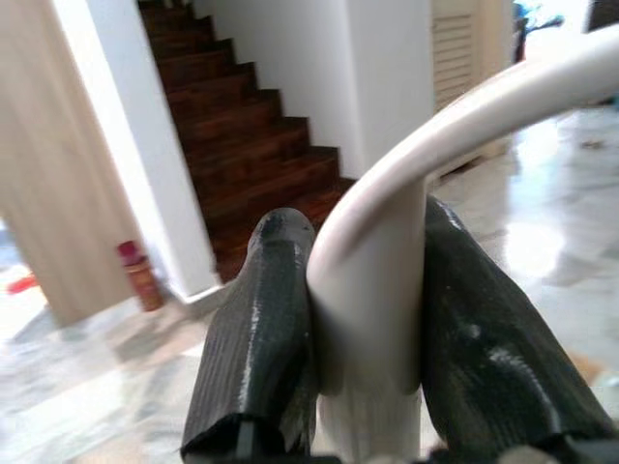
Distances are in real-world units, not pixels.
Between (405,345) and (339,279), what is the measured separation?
18 mm

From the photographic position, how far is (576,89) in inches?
2.70

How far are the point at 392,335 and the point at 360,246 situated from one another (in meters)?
0.02

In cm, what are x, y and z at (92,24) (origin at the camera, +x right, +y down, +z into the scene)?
(-56.2, -52.6, 101.9)

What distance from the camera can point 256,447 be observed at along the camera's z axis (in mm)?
83

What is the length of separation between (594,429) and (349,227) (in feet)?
0.22

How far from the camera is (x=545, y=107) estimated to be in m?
0.07

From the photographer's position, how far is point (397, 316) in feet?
0.21

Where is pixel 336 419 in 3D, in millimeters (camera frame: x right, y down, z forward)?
(6, 39, 80)

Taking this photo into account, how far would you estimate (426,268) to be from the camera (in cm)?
6.7

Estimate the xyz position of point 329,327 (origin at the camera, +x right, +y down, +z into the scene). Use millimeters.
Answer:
(4, 17, 67)

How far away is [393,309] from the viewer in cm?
6.3

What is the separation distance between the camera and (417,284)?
0.06 meters

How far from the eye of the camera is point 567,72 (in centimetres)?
6.8

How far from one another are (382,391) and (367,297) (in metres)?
0.02

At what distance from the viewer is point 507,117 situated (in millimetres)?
74
